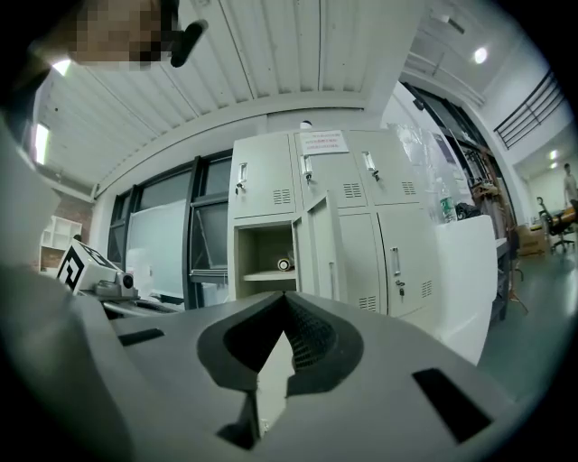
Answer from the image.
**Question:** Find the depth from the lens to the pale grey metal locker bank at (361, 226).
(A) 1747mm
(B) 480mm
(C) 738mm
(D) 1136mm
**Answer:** B

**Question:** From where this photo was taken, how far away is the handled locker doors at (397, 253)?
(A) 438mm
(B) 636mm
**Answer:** A

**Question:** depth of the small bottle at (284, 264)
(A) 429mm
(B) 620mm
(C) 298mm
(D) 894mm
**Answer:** B

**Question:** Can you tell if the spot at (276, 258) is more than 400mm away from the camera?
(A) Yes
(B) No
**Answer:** A

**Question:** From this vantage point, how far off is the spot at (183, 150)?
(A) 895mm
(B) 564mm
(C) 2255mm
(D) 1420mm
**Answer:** D

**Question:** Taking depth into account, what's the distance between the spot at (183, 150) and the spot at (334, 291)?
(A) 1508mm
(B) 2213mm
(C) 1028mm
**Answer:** B

